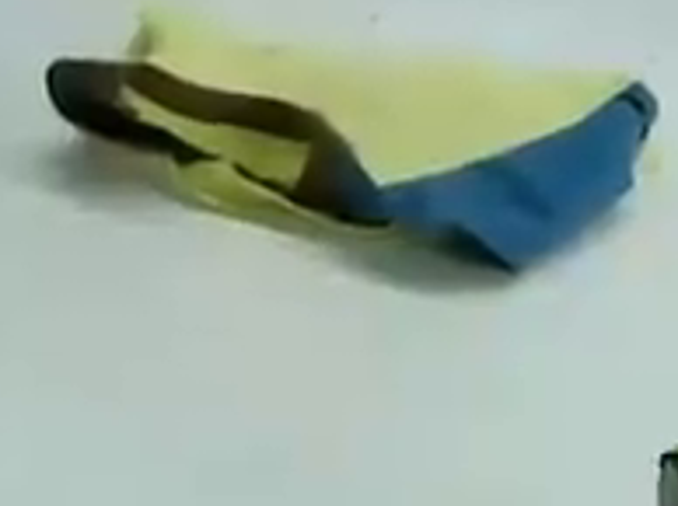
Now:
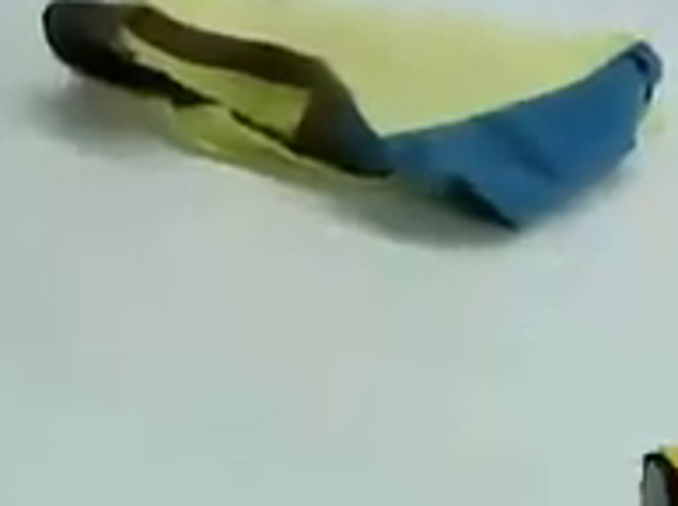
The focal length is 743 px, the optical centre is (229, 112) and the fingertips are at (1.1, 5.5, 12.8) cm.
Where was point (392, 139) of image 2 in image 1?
[390, 188]
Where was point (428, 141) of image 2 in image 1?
[426, 189]
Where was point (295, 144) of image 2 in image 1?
[296, 196]
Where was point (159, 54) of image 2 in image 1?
[160, 111]
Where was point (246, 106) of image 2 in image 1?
[247, 160]
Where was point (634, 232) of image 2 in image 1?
[632, 267]
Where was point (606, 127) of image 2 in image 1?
[602, 167]
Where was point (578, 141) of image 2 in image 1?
[574, 182]
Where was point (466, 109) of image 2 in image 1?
[463, 156]
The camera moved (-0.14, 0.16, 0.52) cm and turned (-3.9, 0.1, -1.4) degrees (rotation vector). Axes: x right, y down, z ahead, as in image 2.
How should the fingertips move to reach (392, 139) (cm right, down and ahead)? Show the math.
In image 1: (390, 188)
Lens distortion: small
Corrected for the turn = (390, 188) rotated by (3.9, -0.1, 1.4) degrees = (387, 141)
Parallax in x = 387 - 392 = -5 px, too small to triangulate
Depth ≈ 30.6 cm
Right of the camera = (x - centre x) · depth / focal length = (392 - 229) · 30.6 / 743 = 6.7 cm
Down from the camera = (y - centre y) · depth / focal length = (139 - 112) · 30.6 / 743 = 1.1 cm
Offset = (right, down, depth) - fingertips = (6.7, 1.1, 30.6) - (1.1, 5.5, 12.8) = (5.6, -4.4, 17.8) cm
Between the fingers? no
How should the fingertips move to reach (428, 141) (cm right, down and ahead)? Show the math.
In image 1: (426, 189)
Lens distortion: small
Corrected for the turn = (426, 189) rotated by (3.9, -0.1, 1.4) degrees = (422, 143)
Parallax in x = 422 - 428 = -6 px, too small to triangulate
Depth ≈ 31.2 cm
Right of the camera ≈ 8.6 cm
Down from the camera ≈ 1.2 cm
Offset = (right, down, depth) - fingertips = (8.6, 1.2, 31.2) - (1.1, 5.5, 12.8) = (7.5, -4.3, 18.4) cm
Between the fingers? no
